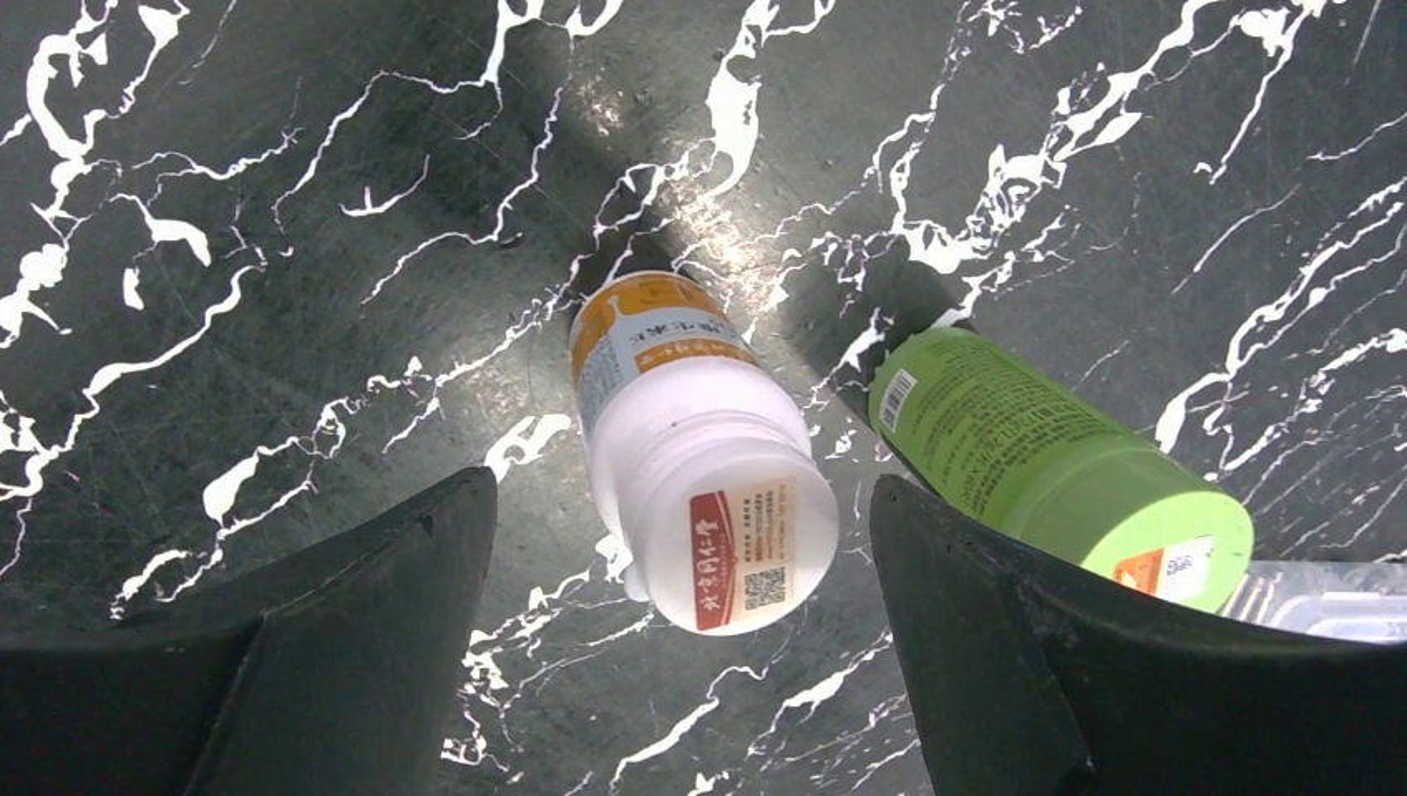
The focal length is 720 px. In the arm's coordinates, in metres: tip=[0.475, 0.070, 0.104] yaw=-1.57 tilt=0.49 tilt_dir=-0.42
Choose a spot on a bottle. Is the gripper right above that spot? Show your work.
Bottle: pixel (710, 490)
Where the gripper would land: (679, 490)
Gap right in the picture ≈ 0.000 m
Gap up in the picture ≈ 0.014 m
Picture right, in the arm's axes = (cos(yaw), sin(yaw)) = (cos(-1.57), sin(-1.57)) = (0.001, -1.000)
Picture up, in the arm's axes = (-sin(yaw), cos(yaw)) = (1.000, 0.001)
Move = gap right × picture right + gap up × picture up = 0.000 × (0.001, -1.000) + 0.014 × (1.000, 0.001) = (0.014, 0.000) m
Goal = tip + move = (0.475, 0.070) + (0.014, 0.000) = (0.489, 0.070) m
Distance to move = √(0.014² + 0.000²) = 0.014 m
Lined up (within 0.02 m)? 0.014 < 0.02, so yes
